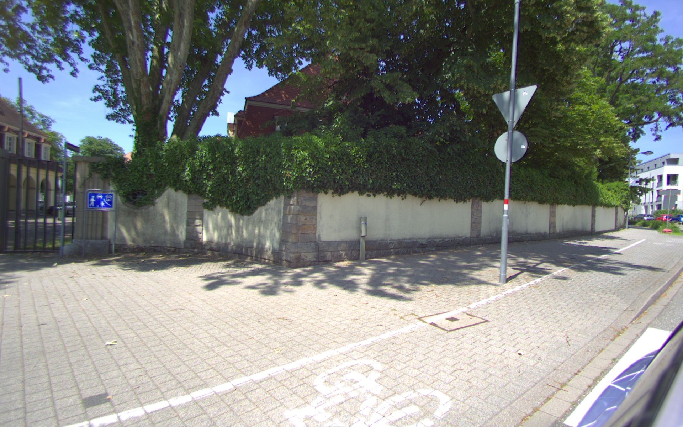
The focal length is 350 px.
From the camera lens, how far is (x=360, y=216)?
910cm

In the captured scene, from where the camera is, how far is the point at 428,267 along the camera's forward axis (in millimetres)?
8043

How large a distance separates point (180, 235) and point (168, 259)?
1.52 m

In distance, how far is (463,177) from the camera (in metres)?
10.8

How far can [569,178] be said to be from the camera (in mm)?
16394

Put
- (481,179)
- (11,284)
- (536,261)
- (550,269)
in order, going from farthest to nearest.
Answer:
(481,179) > (536,261) > (550,269) > (11,284)

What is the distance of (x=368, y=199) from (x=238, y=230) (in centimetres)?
374

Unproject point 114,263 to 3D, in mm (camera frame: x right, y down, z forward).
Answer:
(-5585, 1296, 8857)

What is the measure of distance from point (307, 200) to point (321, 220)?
0.62m

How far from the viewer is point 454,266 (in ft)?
26.5

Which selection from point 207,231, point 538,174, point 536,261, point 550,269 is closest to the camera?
point 550,269

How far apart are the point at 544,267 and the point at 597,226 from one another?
1436 cm

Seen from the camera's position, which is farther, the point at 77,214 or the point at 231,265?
the point at 77,214

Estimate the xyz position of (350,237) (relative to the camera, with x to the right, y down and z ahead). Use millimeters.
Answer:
(346, 700, 9009)

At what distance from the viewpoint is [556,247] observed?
11.7 m

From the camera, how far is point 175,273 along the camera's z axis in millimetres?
7479

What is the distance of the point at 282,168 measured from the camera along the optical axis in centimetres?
817

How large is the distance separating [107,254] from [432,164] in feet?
32.5

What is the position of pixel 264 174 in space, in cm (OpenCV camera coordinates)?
(-179, -83, 871)

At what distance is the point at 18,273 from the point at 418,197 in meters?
9.64

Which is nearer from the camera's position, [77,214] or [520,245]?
[77,214]

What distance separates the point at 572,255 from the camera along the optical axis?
994 cm

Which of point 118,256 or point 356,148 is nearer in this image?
point 356,148
